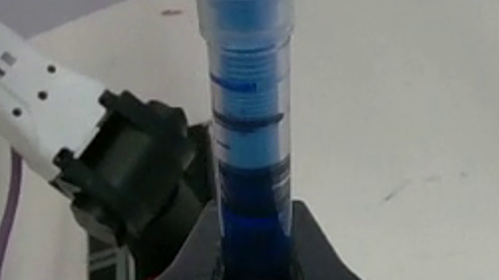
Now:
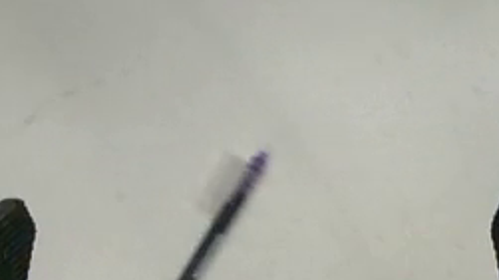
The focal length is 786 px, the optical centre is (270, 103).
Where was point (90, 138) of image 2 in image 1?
[448, 229]
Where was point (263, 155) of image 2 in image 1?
out of view
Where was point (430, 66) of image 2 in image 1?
out of view
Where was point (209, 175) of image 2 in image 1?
out of view
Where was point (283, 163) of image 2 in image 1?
out of view
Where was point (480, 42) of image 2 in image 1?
out of view
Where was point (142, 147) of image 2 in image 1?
out of view
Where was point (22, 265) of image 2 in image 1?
on the gripper
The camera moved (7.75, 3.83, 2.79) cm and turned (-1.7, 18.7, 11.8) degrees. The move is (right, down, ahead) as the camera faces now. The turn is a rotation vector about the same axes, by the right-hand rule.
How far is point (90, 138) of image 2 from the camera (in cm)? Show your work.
Match in image 1: (448, 229)
Lens distortion: small
With the camera's turn undone = (448, 229) rotated by (1.7, -18.7, -11.8) degrees = (209, 191)
Parallax in x = 209 - 90 = 119 px
Pixels from centre = 209 - 270 = -61 px
Depth = (focal length * move right - pixels from centre * move ahead) / parallax = (786 * 7.75 - (-61) * 2.79) / 119 = (6091.5 - (-170.19)) / 119 = 6261.69 / 119 = 52.6 cm
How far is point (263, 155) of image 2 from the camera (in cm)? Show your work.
Match in image 1: out of view, so can't triangulate
Depth by eye: about 48.4 cm
